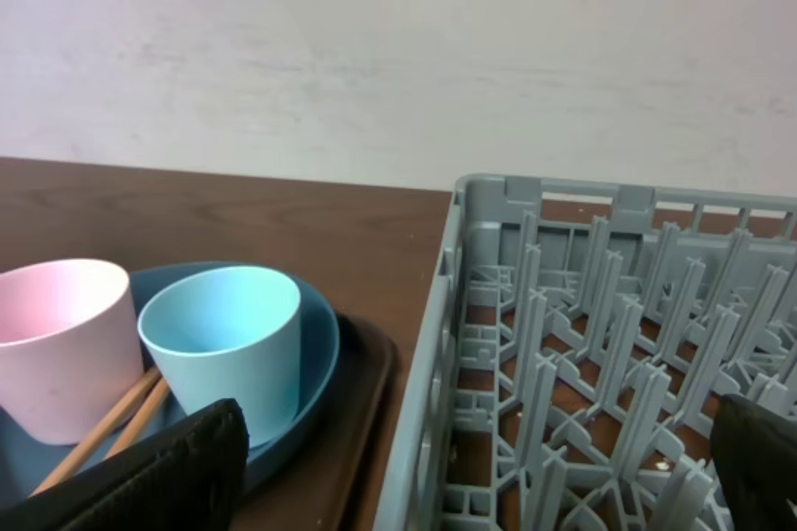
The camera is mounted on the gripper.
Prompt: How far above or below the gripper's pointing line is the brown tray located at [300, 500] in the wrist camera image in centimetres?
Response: 14.3 down

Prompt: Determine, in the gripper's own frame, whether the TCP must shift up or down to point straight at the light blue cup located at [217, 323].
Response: down

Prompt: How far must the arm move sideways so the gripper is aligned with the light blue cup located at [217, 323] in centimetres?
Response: 14.7 left

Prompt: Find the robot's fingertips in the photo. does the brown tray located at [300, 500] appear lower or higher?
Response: lower

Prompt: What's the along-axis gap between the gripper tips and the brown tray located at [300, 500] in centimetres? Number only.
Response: 10.1

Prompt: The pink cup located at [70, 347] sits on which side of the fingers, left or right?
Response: left

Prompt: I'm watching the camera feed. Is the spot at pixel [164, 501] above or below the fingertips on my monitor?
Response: below

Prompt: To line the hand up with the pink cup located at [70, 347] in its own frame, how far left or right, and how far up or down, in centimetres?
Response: 19.1 left / 6.0 down

